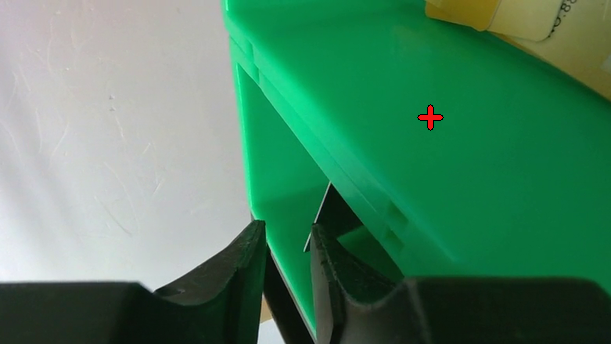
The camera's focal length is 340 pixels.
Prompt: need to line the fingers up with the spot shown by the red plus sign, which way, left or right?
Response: right

